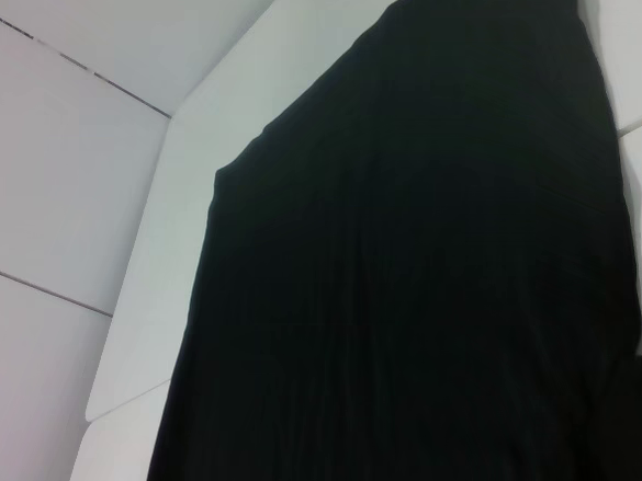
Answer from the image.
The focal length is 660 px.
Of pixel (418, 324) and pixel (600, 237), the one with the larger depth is pixel (418, 324).
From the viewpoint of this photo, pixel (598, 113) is 39.1 cm away.
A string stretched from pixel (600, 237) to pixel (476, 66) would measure 21.2 cm.
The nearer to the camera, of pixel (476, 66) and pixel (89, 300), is pixel (476, 66).
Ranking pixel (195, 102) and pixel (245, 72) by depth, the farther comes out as pixel (195, 102).
